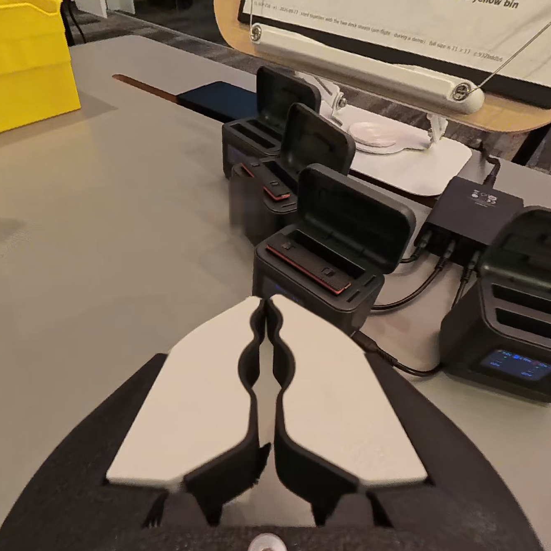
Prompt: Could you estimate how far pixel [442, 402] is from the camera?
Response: Looks like 7.9 in.

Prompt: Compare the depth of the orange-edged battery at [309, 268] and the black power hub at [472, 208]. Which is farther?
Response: It's the black power hub.

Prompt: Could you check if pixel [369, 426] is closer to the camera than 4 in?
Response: Yes

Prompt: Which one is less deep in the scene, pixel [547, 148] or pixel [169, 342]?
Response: pixel [169, 342]

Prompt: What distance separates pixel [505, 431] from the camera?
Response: The depth is 7.5 in.

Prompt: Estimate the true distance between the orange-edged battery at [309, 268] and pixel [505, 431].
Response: It's about 6.0 in.

